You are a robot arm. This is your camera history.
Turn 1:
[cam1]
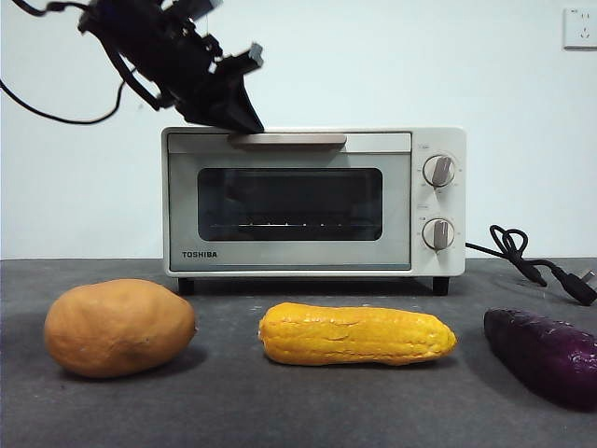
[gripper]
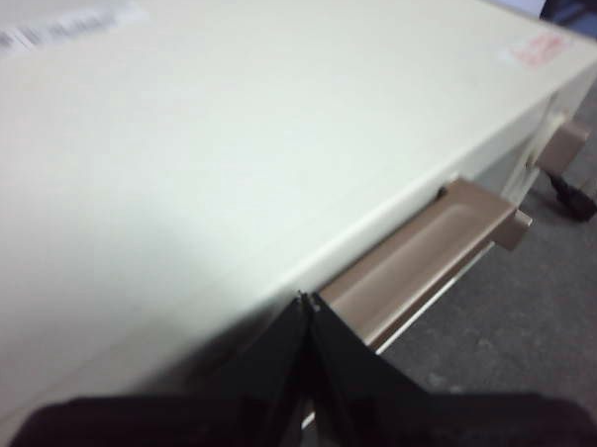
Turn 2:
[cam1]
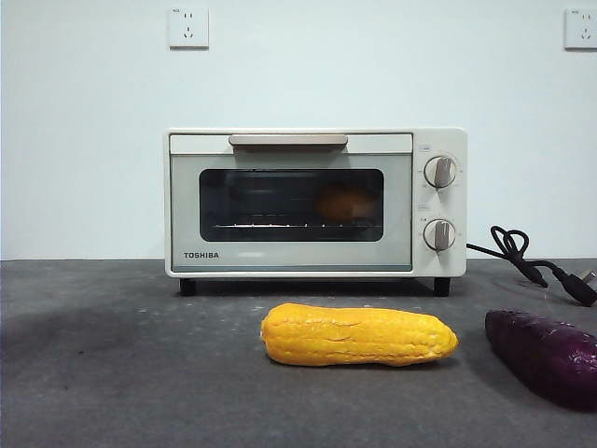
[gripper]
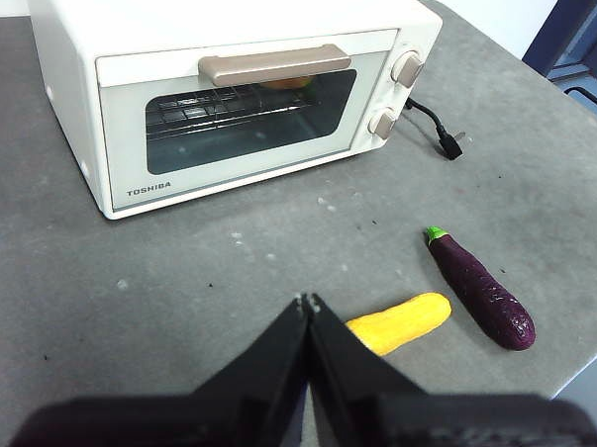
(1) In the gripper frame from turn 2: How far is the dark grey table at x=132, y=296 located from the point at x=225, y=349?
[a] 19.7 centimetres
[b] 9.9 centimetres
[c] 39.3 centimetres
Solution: b
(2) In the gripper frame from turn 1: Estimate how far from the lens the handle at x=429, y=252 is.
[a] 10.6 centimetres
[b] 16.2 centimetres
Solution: b
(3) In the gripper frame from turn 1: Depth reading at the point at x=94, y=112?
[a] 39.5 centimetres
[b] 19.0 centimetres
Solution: b
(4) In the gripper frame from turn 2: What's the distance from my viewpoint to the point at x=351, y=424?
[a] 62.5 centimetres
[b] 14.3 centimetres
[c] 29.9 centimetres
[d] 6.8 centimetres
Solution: d
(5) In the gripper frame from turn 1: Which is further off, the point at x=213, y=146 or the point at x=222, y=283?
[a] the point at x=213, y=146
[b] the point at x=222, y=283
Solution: a
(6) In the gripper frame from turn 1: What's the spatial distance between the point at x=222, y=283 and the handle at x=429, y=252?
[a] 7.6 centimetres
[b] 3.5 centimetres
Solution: a
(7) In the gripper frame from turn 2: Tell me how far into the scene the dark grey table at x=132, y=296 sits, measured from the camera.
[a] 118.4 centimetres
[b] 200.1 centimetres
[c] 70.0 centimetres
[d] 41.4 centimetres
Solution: d
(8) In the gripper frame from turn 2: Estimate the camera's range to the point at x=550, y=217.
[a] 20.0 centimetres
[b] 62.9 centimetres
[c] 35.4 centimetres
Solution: b
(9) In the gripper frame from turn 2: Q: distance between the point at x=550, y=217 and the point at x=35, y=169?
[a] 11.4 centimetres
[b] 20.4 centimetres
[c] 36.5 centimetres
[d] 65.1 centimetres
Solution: d
